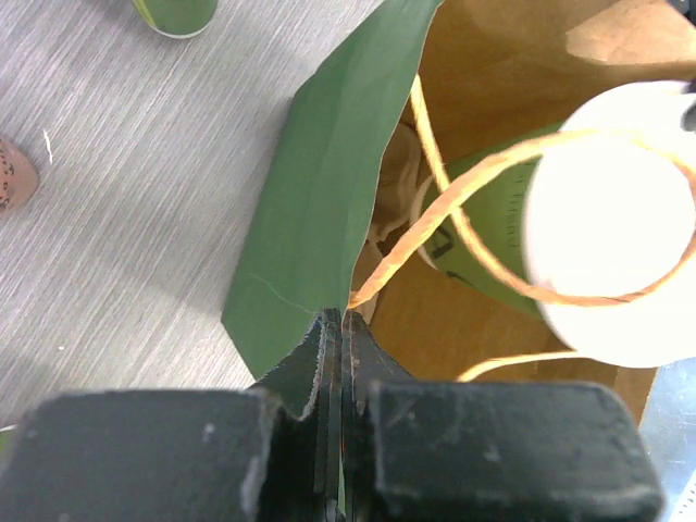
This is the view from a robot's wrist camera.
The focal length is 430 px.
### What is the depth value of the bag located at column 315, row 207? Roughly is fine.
8 inches

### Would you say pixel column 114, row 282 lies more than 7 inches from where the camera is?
yes

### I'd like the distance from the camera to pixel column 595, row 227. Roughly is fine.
5 inches

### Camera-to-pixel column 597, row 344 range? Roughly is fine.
5 inches

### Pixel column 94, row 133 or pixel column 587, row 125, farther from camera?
pixel column 94, row 133

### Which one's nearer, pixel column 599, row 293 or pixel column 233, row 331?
pixel column 599, row 293

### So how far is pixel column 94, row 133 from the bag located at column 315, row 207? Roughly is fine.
10 inches

